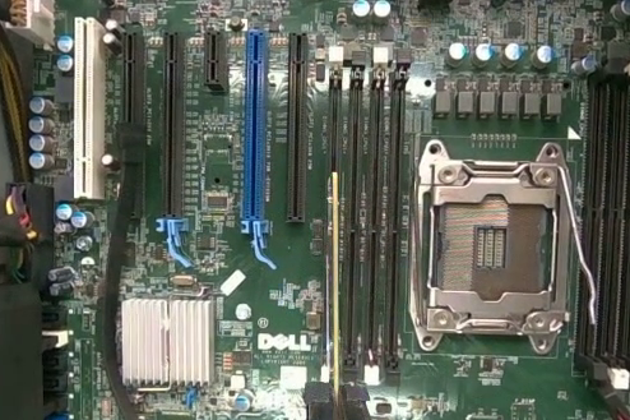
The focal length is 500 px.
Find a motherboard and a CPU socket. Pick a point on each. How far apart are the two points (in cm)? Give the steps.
Motherboard: at (218, 318), depth ≈ 25.4 cm
CPU socket: at (491, 236), depth ≈ 24.3 cm
Gap in the image plane ≈ 14.0 cm
Depth gap = 25.4 - 24.3 = 1.1 cm
Straight-line distance = √(gap in the image plane² + depth gap²) = √(14.0² + 1.1²) = 14.0 cm
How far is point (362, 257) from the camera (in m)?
0.25
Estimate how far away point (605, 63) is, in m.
0.24
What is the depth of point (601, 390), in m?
0.23
